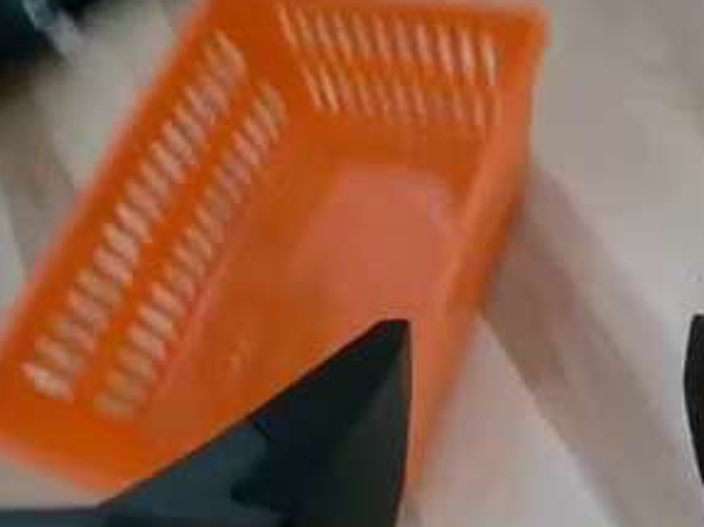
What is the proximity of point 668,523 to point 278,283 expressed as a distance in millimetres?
150

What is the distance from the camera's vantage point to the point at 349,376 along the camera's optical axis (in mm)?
86

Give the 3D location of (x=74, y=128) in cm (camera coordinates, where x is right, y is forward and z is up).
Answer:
(-12.1, 37.1, 6.1)

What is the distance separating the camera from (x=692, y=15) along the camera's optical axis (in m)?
0.284

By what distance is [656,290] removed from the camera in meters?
0.246

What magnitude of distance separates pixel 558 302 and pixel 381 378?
18.2 cm

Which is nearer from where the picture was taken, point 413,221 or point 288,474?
point 288,474

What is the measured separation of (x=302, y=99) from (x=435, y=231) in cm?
7.6

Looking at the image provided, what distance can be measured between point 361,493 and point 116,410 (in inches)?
8.29

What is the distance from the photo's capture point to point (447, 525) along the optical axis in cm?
23.6

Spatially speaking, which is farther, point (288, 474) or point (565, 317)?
point (565, 317)

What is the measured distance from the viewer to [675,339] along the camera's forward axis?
237mm

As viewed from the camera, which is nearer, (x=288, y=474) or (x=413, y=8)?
(x=288, y=474)

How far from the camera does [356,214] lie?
0.954ft

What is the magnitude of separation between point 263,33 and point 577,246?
13.3 centimetres

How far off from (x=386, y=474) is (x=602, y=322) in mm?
175

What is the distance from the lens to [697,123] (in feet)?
0.860

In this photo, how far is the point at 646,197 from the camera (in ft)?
0.853

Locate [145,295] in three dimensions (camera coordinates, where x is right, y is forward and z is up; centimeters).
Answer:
(-6.7, 27.6, -1.0)

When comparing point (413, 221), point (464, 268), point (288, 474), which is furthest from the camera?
point (413, 221)

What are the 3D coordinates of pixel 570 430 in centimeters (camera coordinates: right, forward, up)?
(6.6, 23.6, -5.0)

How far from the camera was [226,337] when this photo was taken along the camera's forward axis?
28.5cm

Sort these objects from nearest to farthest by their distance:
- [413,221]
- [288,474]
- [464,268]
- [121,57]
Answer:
[288,474]
[464,268]
[413,221]
[121,57]
